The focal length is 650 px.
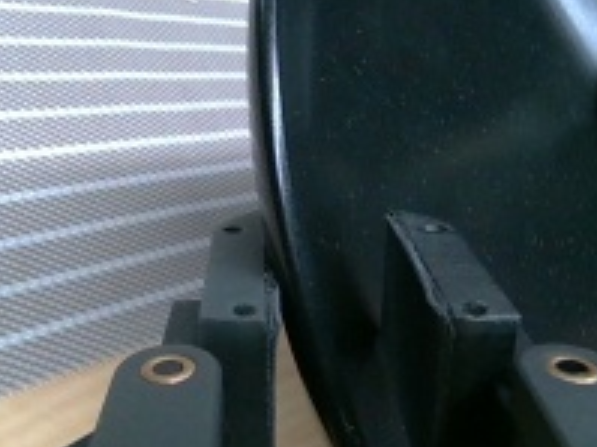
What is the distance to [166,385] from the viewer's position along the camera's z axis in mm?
66

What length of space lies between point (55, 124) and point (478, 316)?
0.156 metres

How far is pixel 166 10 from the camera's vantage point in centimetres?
24.5

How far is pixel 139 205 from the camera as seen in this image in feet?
0.677

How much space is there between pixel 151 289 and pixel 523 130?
12.1cm

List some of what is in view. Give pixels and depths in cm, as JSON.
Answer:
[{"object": "plate", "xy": [478, 109], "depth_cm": 18.4}]

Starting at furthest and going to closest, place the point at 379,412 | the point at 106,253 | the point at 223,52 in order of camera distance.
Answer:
the point at 223,52
the point at 106,253
the point at 379,412

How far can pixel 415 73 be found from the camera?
0.169m

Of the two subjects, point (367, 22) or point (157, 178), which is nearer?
point (367, 22)

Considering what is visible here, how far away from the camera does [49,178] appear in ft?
0.612

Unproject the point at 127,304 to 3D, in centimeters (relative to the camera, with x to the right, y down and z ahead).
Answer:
(-5.1, 2.4, 19.0)

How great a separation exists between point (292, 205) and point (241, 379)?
0.027 m

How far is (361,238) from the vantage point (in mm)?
125

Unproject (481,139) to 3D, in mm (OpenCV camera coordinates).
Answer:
(50, -23, 181)

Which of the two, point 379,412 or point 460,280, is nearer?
point 460,280

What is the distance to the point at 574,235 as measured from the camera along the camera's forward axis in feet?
0.645

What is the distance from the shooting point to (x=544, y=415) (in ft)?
0.211

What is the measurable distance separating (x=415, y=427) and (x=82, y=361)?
0.116 meters
